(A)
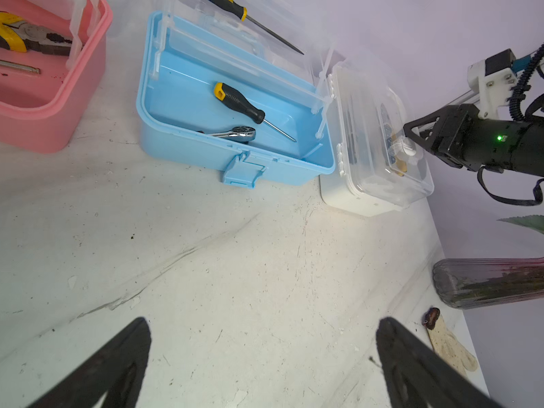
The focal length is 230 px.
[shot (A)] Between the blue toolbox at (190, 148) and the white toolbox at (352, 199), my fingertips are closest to the blue toolbox.
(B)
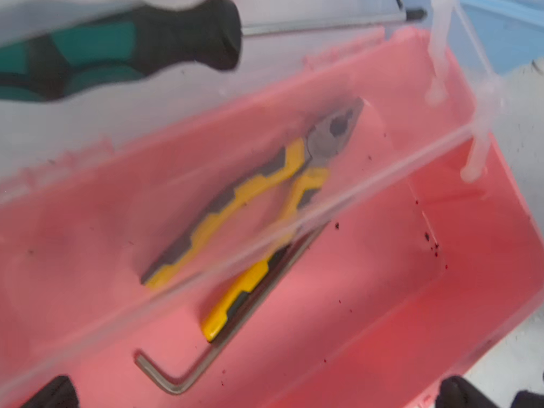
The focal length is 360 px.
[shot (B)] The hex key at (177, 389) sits 13.3 cm from the gripper's fingertips.
